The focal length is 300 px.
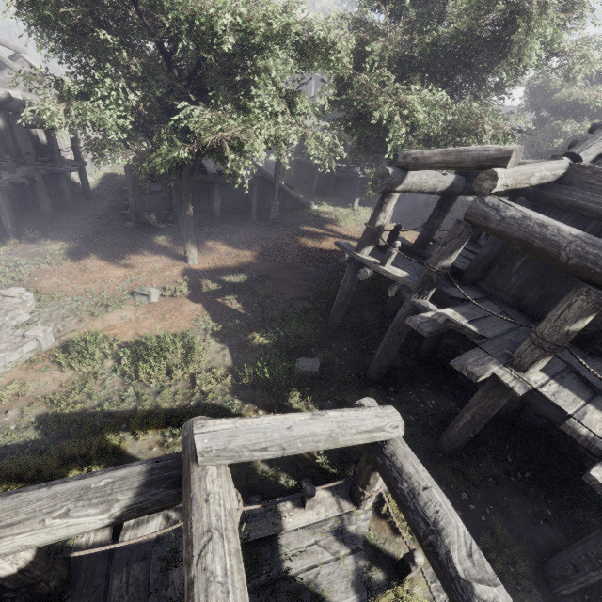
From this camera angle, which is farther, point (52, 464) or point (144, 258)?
point (144, 258)

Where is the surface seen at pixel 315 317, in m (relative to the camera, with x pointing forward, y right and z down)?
(10.07, 0.49, 0.55)

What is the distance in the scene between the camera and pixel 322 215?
21422mm

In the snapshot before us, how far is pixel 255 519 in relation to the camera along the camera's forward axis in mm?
4773

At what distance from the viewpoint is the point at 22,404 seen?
6637 millimetres

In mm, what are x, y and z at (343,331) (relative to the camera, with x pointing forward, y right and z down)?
(9891, 1406, 1005)

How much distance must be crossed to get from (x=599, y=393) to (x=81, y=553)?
7.85 meters

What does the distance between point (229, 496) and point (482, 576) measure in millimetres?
2540

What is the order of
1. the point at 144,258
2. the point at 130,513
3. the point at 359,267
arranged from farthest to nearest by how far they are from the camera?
the point at 144,258 > the point at 359,267 > the point at 130,513

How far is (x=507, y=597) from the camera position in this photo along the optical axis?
274 centimetres

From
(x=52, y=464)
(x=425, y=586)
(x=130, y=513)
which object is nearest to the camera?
(x=130, y=513)

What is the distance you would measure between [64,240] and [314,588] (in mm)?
16295

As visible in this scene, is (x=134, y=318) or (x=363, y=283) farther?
(x=363, y=283)

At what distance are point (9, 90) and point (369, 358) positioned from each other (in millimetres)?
22346

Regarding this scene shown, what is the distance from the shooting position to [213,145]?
864 centimetres

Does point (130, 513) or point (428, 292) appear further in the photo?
point (428, 292)

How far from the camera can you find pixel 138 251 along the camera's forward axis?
13695mm

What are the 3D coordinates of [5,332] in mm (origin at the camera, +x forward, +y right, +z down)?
(8078, -7939, 846)

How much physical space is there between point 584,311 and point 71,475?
8.70 meters

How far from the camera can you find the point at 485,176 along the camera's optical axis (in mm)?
5215

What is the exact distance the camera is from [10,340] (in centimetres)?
782

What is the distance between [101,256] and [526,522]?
15.9m

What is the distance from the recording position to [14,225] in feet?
43.2
